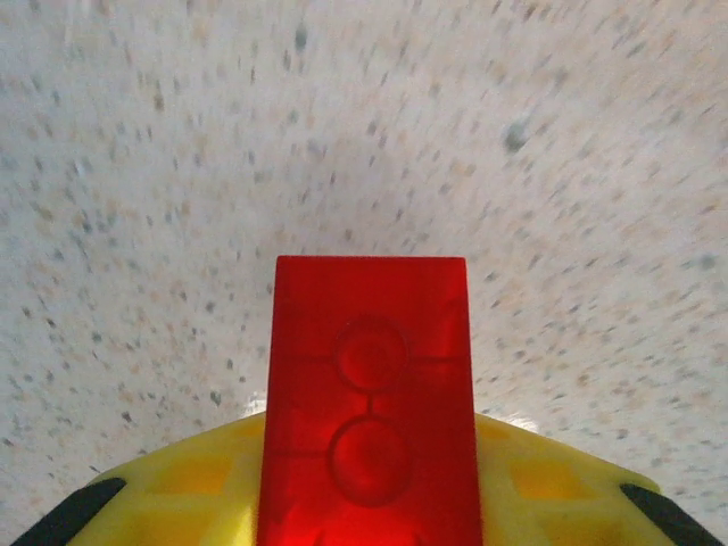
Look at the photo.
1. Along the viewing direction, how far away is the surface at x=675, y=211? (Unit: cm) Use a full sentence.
From where the picture was taken, the surface at x=675, y=211 is about 13.0 centimeters away.
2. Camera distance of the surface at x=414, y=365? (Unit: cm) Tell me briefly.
The depth of the surface at x=414, y=365 is 6.9 centimeters.
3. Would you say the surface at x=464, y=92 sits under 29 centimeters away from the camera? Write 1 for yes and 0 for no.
1
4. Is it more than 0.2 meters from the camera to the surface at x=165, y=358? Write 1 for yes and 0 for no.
0
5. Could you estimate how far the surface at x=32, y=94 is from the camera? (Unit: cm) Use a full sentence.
In camera coordinates, the surface at x=32, y=94 has a depth of 11.5 centimeters.
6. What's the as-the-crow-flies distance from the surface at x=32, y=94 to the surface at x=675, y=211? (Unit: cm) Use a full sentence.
The distance of the surface at x=32, y=94 from the surface at x=675, y=211 is about 18.2 centimeters.
